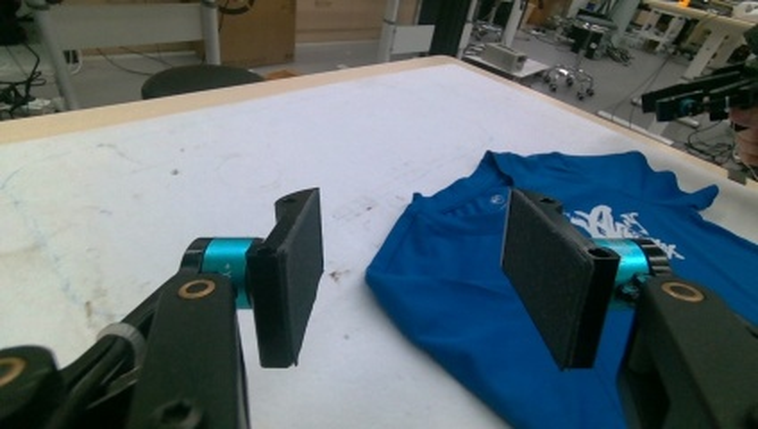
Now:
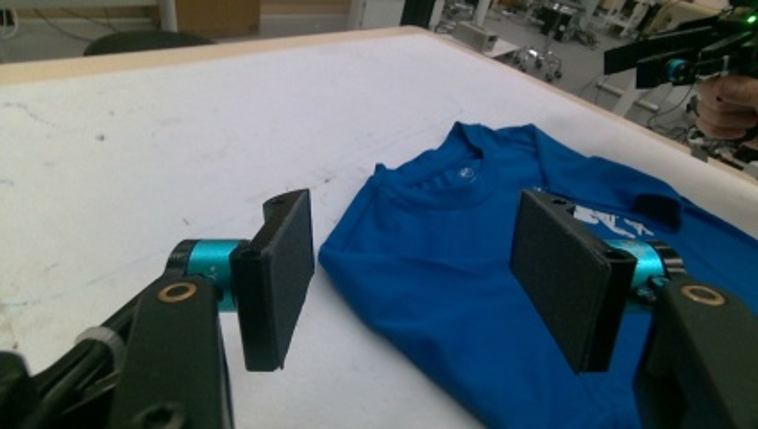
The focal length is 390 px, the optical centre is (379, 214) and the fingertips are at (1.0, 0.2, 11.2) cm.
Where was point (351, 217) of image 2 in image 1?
[392, 243]
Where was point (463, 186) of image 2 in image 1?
[495, 213]
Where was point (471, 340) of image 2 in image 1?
[503, 355]
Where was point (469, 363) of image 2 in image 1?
[501, 376]
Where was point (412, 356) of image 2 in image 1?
[451, 370]
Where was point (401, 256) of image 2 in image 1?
[439, 278]
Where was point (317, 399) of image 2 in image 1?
[367, 403]
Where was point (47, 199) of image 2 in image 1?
[137, 226]
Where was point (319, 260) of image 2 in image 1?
[365, 280]
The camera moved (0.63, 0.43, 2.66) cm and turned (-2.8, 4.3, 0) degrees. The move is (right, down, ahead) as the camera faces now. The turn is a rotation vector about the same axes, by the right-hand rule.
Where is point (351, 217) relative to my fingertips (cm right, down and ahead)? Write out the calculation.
Match in image 1: (392, 243)
Lens distortion: small
With the camera's turn undone = (392, 243) rotated by (2.8, -4.3, 0) degrees = (363, 224)
Shift in x = 363 - 351 = 12 px
Pixels from centre = 363 - 379 = -16 px
Depth = (focal length * move right - pixels from centre * move ahead) / shift = (390 * 0.63 - (-16) * 2.66) / 12 = (245.7 - (-42.56)) / 12 = 288.26 / 12 = 24.0 cm
Right of the camera = (x - centre x) * depth / focal length = (351 - 379) * 24.0 / 390 = -1.7 cm
Down from the camera = (y - centre y) * depth / focal length = (217 - 214) * 24.0 / 390 = 0.2 cm
Offset = (right, down, depth) - fingertips = (-1.7, 0.2, 24.0) - (1.0, 0.2, 11.2) = (-2.7, 0.0, 12.8) cm
Between the fingers? no
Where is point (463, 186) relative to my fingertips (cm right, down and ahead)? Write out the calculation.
Match in image 1: (495, 213)
Lens distortion: small
With the camera's turn undone = (495, 213) rotated by (2.8, -4.3, 0) degrees = (464, 194)
Shift in y = 194 - 186 = 8 px, too small to triangulate
Depth by eye: about 29.3 cm
Right of the camera = (x - centre x) * depth / focal length = (463 - 379) * 29.3 / 390 = 6.3 cm
Down from the camera = (y - centre y) * depth / focal length = (186 - 214) * 29.3 / 390 = -2.1 cm
Offset = (right, down, depth) - fingertips = (6.3, -2.1, 29.3) - (1.0, 0.2, 11.2) = (5.3, -2.3, 18.1) cm
Between the fingers? no
